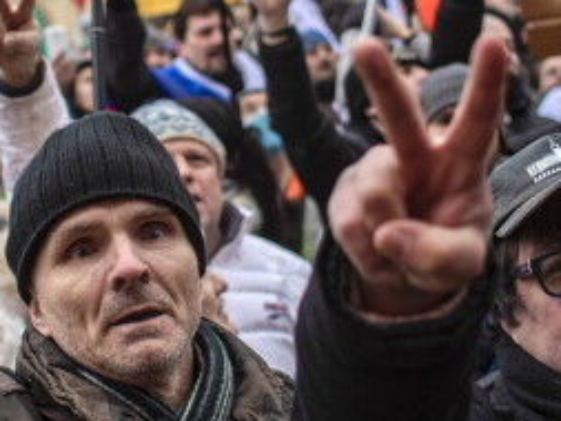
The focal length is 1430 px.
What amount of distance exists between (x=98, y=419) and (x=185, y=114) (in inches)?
80.0

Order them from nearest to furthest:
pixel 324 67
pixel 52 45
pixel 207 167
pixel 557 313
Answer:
1. pixel 557 313
2. pixel 207 167
3. pixel 52 45
4. pixel 324 67

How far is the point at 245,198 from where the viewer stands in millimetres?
5316

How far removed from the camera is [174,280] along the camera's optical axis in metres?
2.40

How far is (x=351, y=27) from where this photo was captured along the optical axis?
24.1ft

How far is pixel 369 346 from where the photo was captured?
1.76 metres

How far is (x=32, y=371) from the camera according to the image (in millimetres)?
2321

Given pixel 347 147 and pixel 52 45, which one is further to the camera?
pixel 52 45

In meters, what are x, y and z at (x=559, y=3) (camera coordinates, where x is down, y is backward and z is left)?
(-0.71, -4.97, -0.95)

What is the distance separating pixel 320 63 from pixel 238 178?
2.25 meters

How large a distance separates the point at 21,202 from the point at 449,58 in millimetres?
2853

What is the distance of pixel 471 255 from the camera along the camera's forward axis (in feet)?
5.55

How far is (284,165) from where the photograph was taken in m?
6.09

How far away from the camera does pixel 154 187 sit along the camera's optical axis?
243 centimetres

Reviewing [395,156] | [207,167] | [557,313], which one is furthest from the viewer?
[207,167]

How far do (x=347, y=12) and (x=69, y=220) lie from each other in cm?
492

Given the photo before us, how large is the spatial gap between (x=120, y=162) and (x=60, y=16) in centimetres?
5683

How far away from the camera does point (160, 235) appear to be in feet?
8.14

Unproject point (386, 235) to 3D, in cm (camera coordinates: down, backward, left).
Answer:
(3, -166, -12)

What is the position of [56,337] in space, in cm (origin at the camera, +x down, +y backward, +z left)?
(21, -237, 37)

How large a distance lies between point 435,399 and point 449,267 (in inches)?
8.9

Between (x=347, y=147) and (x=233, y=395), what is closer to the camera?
(x=233, y=395)

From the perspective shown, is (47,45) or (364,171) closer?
(364,171)
